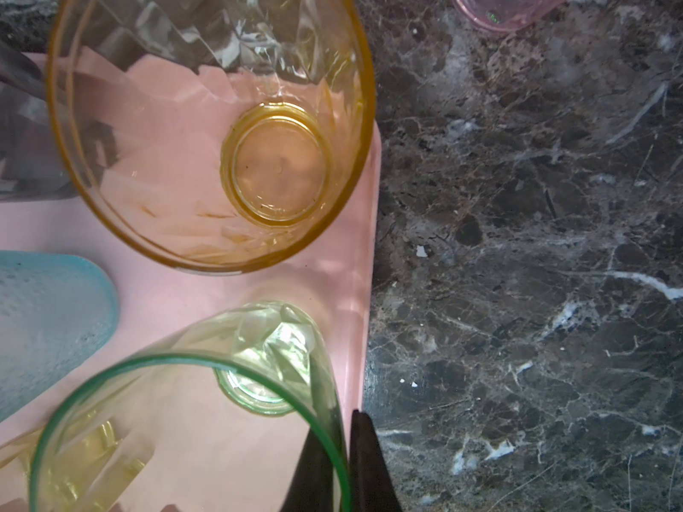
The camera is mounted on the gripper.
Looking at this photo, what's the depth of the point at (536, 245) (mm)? It's roughly 174 millimeters from the lens.
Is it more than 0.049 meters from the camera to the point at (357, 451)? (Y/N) Y
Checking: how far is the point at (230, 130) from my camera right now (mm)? That's 157 millimeters.
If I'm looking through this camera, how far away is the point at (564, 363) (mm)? Roughly 181 millimeters from the viewpoint.
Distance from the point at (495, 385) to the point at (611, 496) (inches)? Around 4.4 inches, point to point.
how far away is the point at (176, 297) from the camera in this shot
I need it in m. Depth: 0.171 meters.
